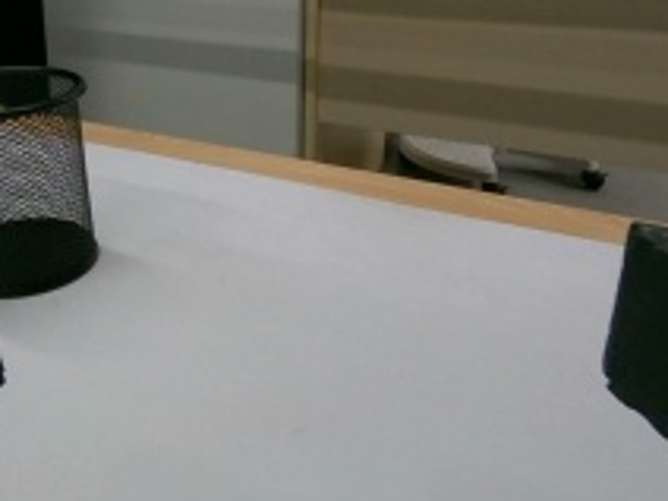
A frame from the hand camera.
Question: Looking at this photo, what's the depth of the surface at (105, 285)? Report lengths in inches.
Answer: Roughly 13.6 inches from the viewpoint.

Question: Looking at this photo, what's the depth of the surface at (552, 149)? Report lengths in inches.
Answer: Roughly 57.2 inches from the viewpoint.

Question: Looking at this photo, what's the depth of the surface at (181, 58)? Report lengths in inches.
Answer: Roughly 64.2 inches from the viewpoint.

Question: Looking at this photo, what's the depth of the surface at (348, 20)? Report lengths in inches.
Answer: Roughly 58.5 inches from the viewpoint.

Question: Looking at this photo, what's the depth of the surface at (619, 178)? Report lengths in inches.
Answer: Roughly 82.5 inches from the viewpoint.

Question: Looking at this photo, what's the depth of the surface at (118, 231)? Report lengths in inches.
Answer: Roughly 15.7 inches from the viewpoint.

